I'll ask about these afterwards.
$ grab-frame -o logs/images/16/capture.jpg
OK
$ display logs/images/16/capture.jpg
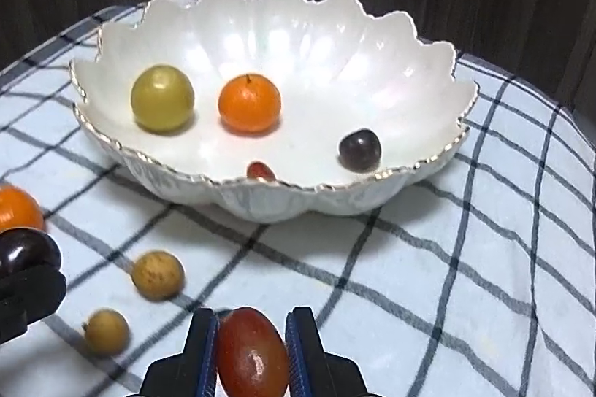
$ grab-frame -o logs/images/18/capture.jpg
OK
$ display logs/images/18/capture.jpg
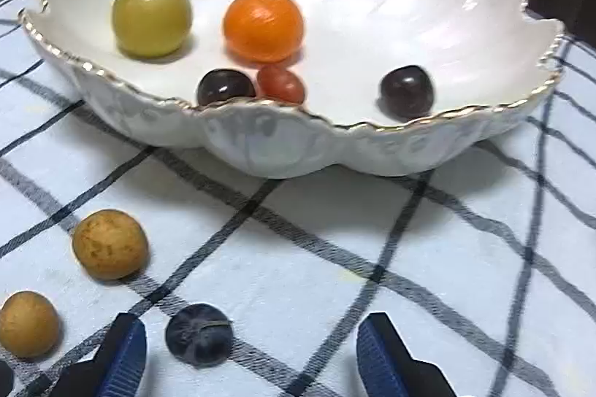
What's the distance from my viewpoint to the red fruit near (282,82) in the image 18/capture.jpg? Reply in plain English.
The distance from the camera to the red fruit near (282,82) in the image 18/capture.jpg is 21 cm.
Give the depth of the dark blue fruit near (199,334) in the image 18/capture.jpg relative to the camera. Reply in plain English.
Relative to the camera, the dark blue fruit near (199,334) in the image 18/capture.jpg sits at a depth of 14 cm.
